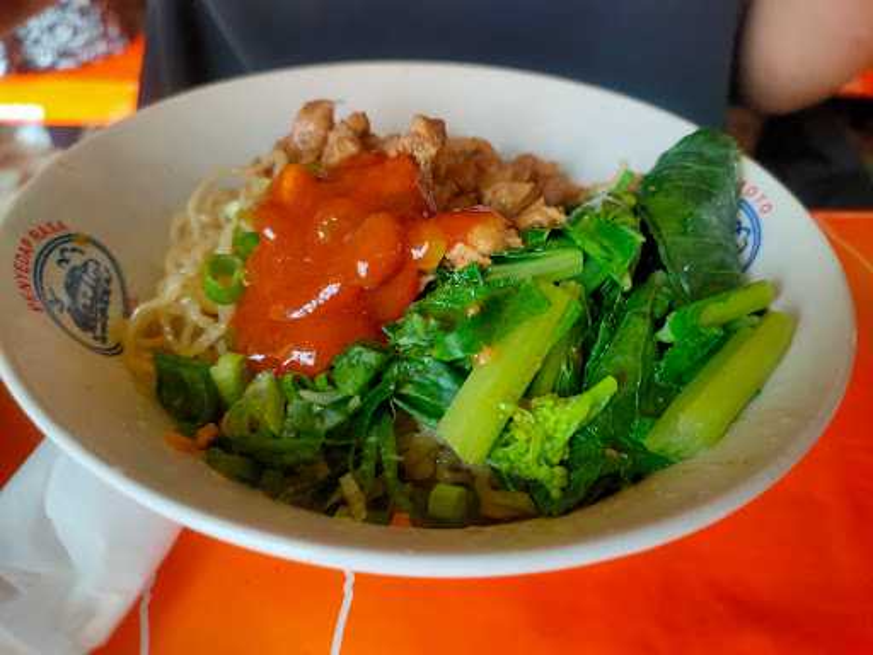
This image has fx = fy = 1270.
Work out how far the red chili sauce near (x=338, y=260) is from the camera's viewpoint.
Answer: 29.4 cm, roughly.
how long the diced chicken topping near (x=445, y=173) is?
Answer: I'd say 7.5 cm.
Can you estimate how wide the red chili sauce near (x=338, y=260) actually is?
Answer: Best guess: 4.2 cm.
Between the green stalk near (x=503, y=379) and the diced chicken topping near (x=445, y=173), which is at greater depth?
Answer: Probably the diced chicken topping.
What is the distance between the red chili sauce near (x=338, y=260) and the green stalk near (x=503, y=379), measured point to point?
Answer: 4.8 cm or so.
